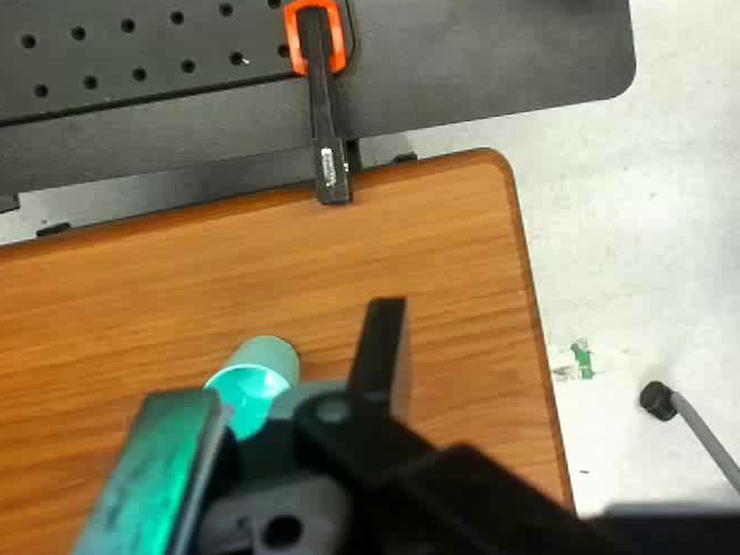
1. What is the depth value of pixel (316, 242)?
18.5 inches
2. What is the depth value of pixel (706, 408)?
48.2 inches
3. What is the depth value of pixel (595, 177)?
45.8 inches
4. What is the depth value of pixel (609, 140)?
45.4 inches
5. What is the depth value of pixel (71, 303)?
19.0 inches
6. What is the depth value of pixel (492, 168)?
17.9 inches
